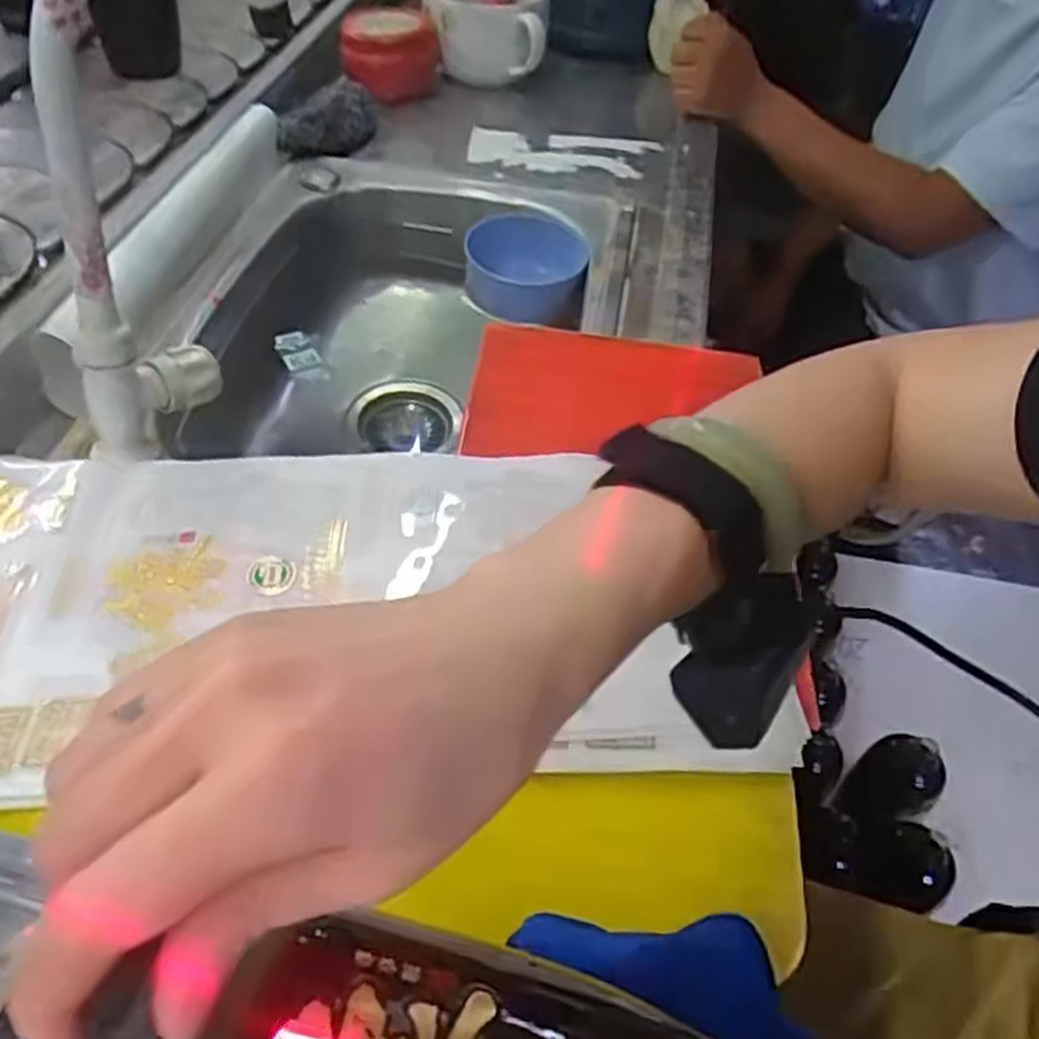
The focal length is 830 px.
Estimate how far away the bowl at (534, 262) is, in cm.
76.4
